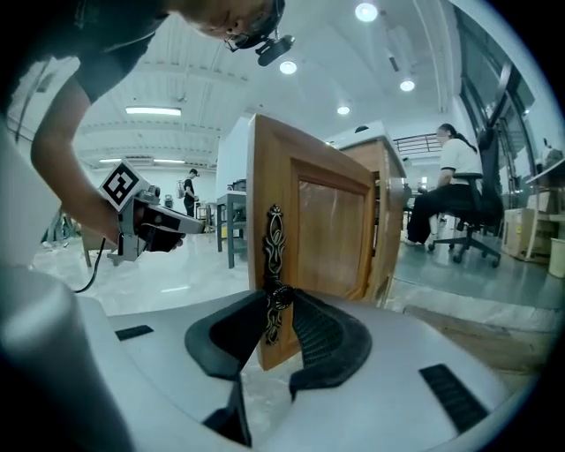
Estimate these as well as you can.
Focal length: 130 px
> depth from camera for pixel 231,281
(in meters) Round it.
Roughly 1.03 meters.
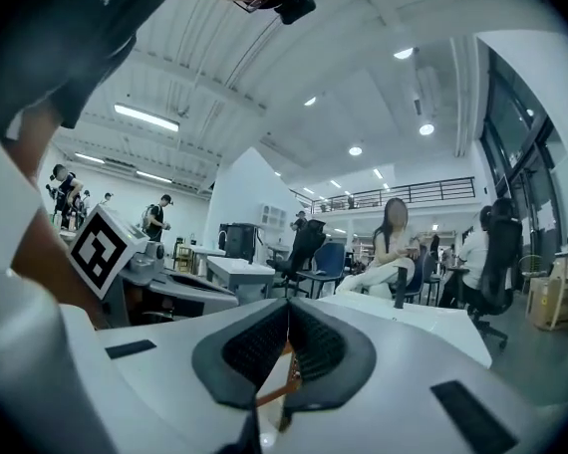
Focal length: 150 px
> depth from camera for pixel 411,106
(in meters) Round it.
Roughly 2.64 meters.
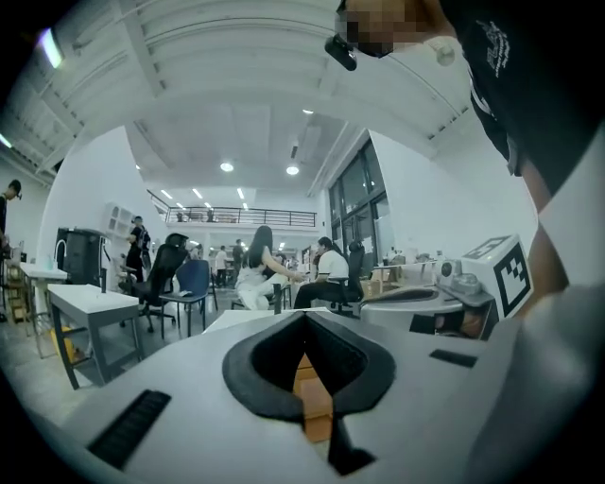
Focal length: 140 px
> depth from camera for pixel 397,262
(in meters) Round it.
Roughly 1.84 meters.
